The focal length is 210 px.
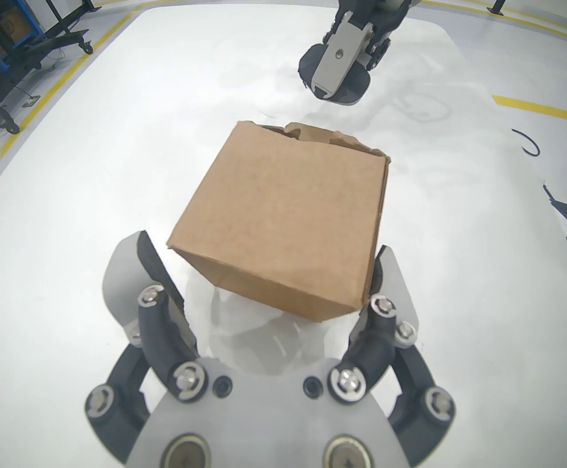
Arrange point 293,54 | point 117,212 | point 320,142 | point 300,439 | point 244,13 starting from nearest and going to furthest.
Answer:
point 300,439, point 320,142, point 117,212, point 293,54, point 244,13

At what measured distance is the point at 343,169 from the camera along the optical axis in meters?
0.107

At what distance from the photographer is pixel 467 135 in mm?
232

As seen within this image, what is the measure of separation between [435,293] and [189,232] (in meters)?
0.182

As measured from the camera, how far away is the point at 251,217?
0.095 meters

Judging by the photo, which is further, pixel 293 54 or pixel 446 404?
pixel 293 54

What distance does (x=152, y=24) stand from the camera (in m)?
0.359

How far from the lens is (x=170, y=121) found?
0.800 ft

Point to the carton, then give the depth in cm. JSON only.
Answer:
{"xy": [284, 212], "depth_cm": 9.5}

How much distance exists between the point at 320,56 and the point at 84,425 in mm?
318

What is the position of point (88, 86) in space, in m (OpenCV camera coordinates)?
(-0.258, -0.215, 0.277)

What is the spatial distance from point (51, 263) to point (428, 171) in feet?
1.195

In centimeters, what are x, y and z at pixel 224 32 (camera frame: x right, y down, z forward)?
(-7.7, -34.4, 33.5)

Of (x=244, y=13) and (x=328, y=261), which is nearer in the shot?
(x=328, y=261)

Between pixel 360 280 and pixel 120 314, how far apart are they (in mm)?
93

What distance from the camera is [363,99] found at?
25.7cm

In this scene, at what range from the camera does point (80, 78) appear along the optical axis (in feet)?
0.944

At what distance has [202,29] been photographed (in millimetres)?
340
